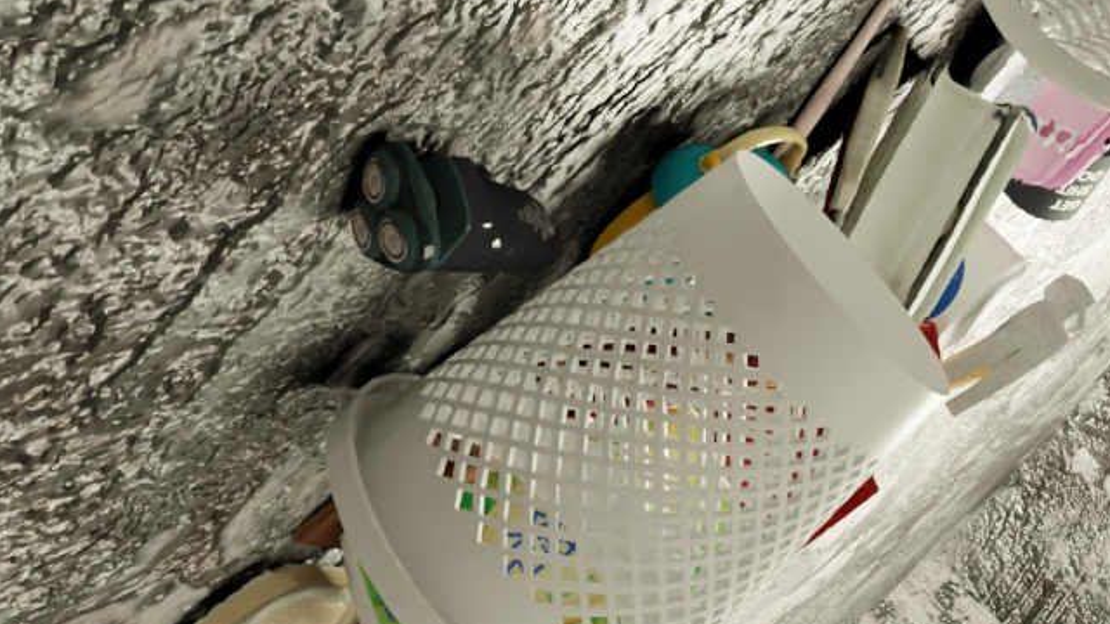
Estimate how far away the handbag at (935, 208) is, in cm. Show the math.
Edge pixels: (1023, 109), (909, 316)
Real size ≈ 13.7 cm
Size in pixels = sqrt((1023 - 909)^2 + (316 - 109)^2) = 236 px
Focal length ≈ 1590 px
Distance = focal length * real size / size in pixels = 1590 * 13.7 / 236 = 92.3 cm
